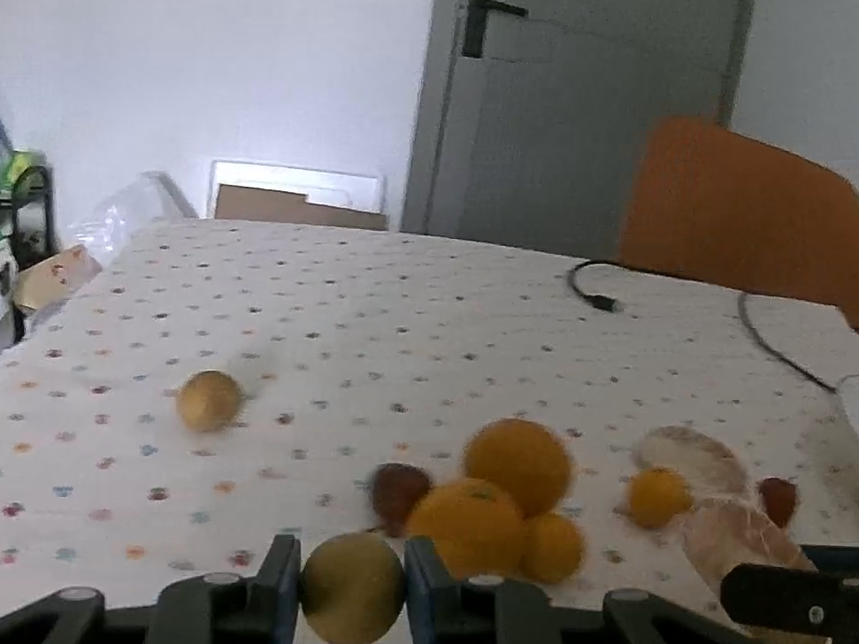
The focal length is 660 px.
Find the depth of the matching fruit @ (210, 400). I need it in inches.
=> Depth: 10.7 inches.
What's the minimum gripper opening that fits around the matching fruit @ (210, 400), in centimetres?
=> Probably around 2.9 centimetres.
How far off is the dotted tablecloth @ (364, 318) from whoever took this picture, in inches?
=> Roughly 15.9 inches from the viewpoint.
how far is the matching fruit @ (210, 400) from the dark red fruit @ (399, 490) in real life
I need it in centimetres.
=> Straight line: 9.1 centimetres.
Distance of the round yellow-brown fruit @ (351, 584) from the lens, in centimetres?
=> Roughly 14.0 centimetres from the viewpoint.
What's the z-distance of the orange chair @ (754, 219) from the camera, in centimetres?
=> Looks like 75.3 centimetres.
